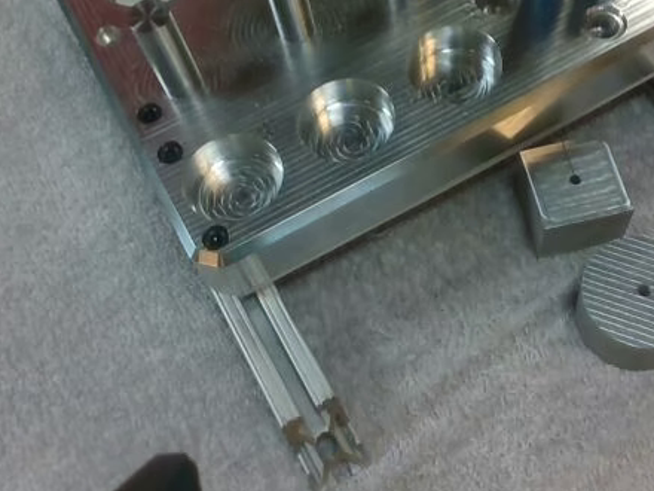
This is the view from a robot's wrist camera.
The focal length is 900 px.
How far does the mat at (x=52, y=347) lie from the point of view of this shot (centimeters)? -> approx. 40.1 cm
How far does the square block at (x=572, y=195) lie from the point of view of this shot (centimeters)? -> approx. 38.5 cm
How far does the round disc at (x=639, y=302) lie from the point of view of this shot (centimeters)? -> approx. 36.2 cm
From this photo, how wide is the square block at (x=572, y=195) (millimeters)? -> approx. 43 mm
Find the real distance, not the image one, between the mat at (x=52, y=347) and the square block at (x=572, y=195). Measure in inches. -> approx. 9.3 in
